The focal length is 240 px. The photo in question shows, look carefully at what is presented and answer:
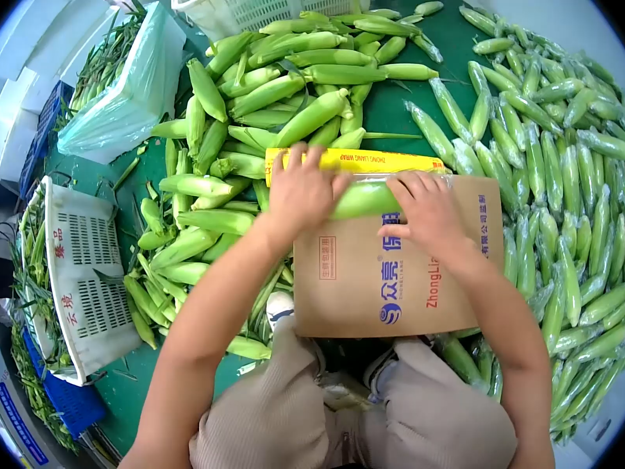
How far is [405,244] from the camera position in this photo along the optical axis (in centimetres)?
40.6

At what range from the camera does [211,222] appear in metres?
0.55

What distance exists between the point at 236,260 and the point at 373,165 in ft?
1.14

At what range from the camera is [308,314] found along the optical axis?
40.8 centimetres

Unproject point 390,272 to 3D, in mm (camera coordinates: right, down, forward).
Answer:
(139, 68, 409)

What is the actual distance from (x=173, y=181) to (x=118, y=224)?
0.45 meters

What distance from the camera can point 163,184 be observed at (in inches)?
21.74

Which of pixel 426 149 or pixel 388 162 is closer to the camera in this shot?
pixel 388 162

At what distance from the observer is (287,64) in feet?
1.53

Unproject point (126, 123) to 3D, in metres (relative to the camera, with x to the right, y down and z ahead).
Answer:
(-0.622, -0.374, 0.561)

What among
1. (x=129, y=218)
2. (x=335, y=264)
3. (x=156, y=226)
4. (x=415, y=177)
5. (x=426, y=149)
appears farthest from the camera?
(x=129, y=218)

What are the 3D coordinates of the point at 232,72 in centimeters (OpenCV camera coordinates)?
(-23.0, -47.1, 55.6)

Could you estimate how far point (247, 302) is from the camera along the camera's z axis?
11.20 inches

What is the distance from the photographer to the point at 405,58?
618 mm

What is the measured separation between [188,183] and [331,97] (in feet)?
1.31

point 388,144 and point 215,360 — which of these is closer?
point 215,360

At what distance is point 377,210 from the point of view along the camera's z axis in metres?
0.39

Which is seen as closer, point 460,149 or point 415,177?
point 415,177

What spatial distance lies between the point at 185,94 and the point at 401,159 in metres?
0.84

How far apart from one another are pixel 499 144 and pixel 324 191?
60.1 centimetres

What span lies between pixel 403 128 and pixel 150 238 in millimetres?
843

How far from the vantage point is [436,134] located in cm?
56.1

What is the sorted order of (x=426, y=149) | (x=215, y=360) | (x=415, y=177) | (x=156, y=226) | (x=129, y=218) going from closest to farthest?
1. (x=215, y=360)
2. (x=415, y=177)
3. (x=156, y=226)
4. (x=426, y=149)
5. (x=129, y=218)
